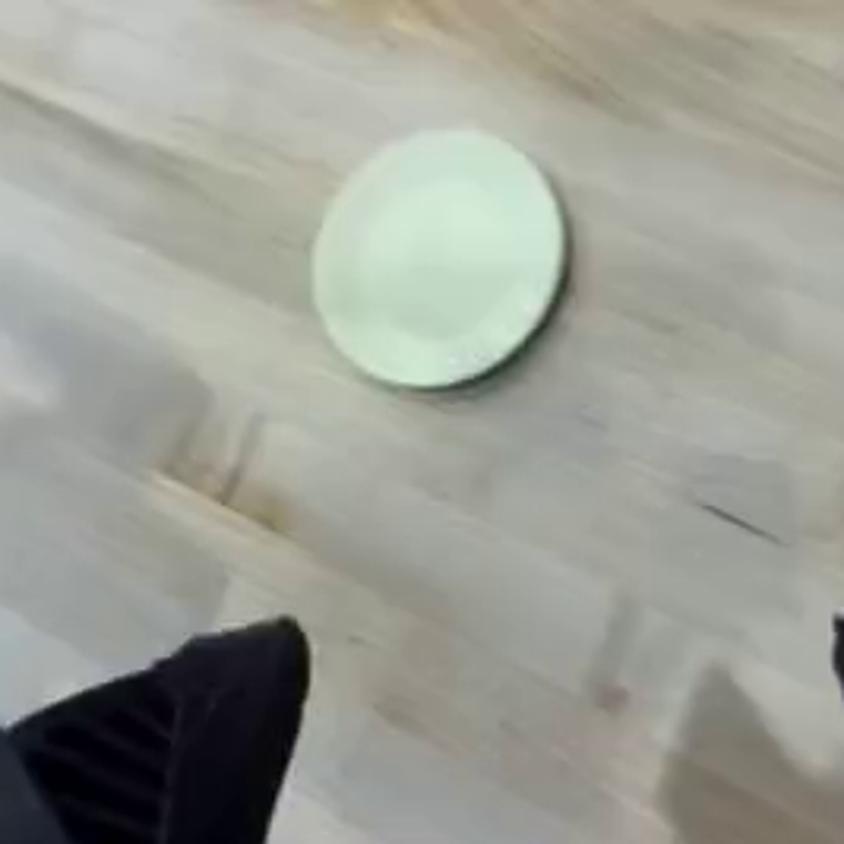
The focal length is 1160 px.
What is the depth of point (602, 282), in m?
0.479
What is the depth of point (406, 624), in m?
0.483
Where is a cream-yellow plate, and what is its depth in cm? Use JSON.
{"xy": [440, 248], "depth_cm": 49.9}
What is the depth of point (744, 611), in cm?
44.3
